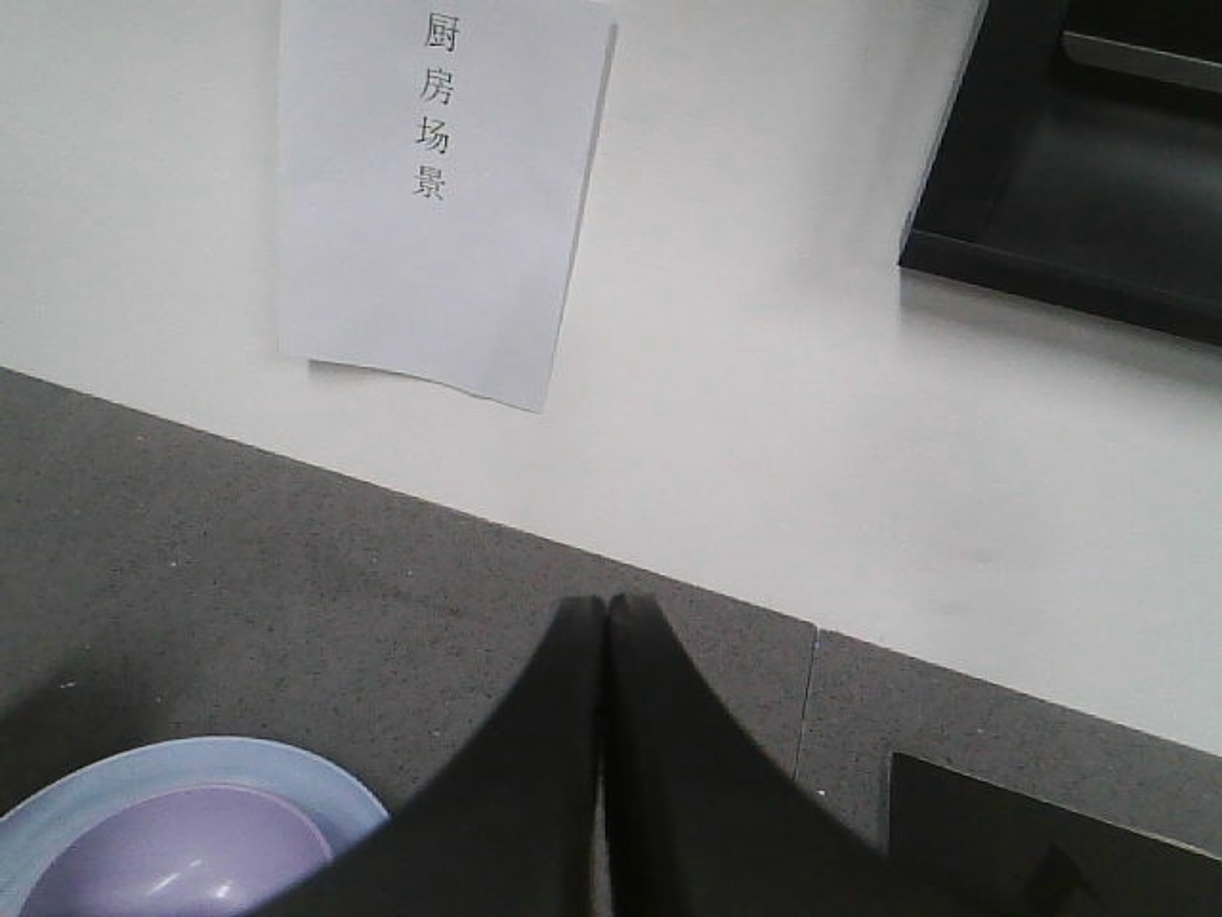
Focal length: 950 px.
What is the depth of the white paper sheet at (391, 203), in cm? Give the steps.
True size ≈ 21.1 cm
Opposite edges: (281, 202), (579, 205)
Size in the image = √((579 - 281)² + (205 - 202)²) = 298 px
Depth = focal length · true size / size in the image = 950 · 21.1 / 298 = 67.3 cm
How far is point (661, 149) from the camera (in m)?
0.60
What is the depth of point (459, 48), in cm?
59.9
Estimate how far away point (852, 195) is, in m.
0.58
